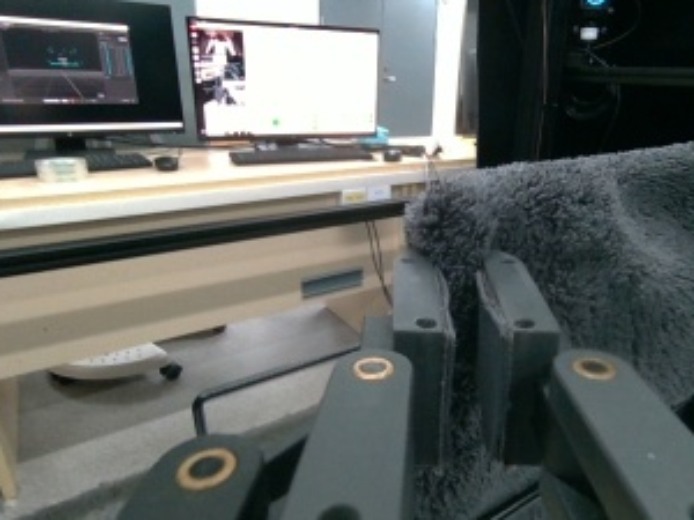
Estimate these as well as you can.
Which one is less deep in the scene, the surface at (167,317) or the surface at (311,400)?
Should be the surface at (167,317).

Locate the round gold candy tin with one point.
I don't see a round gold candy tin.

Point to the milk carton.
I can't spot any milk carton.

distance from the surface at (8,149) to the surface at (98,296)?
roughly 0.57 m

